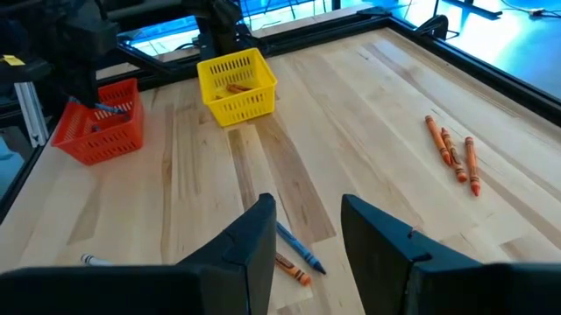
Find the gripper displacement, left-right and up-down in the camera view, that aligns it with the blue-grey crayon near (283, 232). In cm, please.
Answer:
Left by 1.4 centimetres; down by 12.4 centimetres.
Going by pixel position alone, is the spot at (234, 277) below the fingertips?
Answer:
Yes.
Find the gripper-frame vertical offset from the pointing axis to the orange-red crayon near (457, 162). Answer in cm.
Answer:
Down by 6.7 centimetres.
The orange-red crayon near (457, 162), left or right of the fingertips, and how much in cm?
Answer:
Right by 19.1 centimetres.
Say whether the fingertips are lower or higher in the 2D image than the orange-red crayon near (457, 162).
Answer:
Lower.
